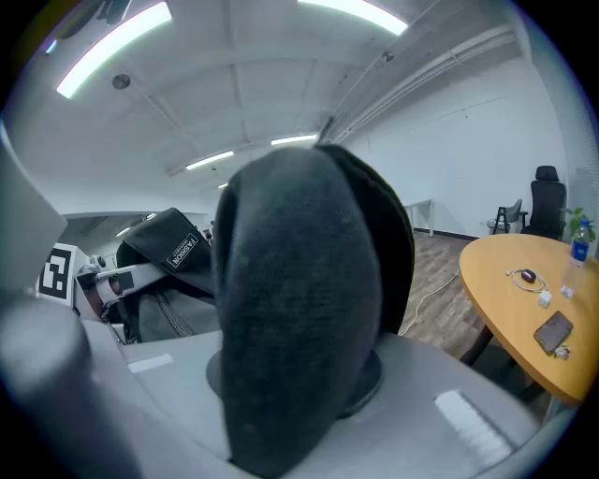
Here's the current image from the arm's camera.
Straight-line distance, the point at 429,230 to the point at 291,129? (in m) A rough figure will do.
about 4.7 m

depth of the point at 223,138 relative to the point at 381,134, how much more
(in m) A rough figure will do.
about 0.5 m

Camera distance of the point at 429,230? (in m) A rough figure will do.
about 2.4 m

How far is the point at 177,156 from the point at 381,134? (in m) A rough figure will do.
about 5.5 m

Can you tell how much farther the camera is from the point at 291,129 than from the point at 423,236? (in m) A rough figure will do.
about 1.4 m

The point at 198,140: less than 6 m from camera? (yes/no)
yes

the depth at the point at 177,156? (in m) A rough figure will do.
about 2.9 m

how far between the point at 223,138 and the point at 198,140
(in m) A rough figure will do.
about 0.7 m

